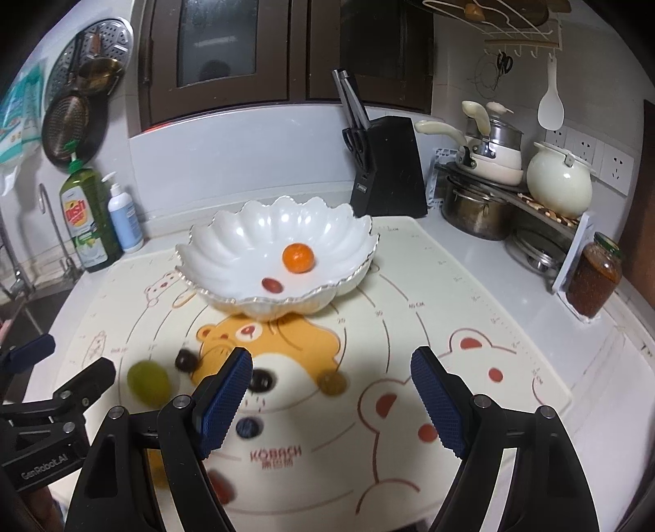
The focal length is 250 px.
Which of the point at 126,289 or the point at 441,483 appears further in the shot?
the point at 126,289

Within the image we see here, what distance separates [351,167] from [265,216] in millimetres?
258

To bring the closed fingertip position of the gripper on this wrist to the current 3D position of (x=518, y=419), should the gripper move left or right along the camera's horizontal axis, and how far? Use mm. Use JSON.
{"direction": "right", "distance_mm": 63}

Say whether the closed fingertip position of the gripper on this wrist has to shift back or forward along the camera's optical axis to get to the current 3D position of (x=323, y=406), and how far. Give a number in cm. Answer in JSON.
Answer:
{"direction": "forward", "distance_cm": 8.4}

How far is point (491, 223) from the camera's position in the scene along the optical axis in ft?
1.53

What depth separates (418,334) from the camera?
0.28 meters

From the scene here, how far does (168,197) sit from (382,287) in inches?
19.61

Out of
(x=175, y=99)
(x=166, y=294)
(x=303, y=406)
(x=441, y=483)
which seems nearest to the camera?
(x=441, y=483)

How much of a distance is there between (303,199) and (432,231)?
300mm

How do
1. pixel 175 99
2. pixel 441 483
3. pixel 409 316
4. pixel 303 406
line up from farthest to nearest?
1. pixel 175 99
2. pixel 409 316
3. pixel 303 406
4. pixel 441 483

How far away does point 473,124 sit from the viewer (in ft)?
1.36

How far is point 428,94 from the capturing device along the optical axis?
0.53 m

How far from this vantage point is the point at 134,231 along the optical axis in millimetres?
420

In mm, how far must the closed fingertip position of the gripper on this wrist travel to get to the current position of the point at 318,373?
128

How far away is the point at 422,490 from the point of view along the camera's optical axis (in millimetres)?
143

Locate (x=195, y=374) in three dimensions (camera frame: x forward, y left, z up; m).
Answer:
(0.230, 0.146, -0.100)

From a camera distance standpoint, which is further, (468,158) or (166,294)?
(468,158)

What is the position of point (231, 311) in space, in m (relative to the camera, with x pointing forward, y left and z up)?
(0.262, 0.110, -0.033)

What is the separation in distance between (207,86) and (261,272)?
0.46 meters

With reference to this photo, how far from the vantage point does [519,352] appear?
0.821ft

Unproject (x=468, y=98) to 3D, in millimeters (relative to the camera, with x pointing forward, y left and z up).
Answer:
(484, -382, 507)

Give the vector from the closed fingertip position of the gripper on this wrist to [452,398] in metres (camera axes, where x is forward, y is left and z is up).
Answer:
(-0.057, -0.040, -0.003)

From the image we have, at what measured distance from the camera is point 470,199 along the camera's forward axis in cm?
46.0

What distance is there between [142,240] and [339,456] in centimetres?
57.2

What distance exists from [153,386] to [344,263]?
0.969 ft

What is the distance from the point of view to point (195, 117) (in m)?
0.40

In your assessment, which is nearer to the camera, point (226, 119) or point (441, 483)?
point (441, 483)
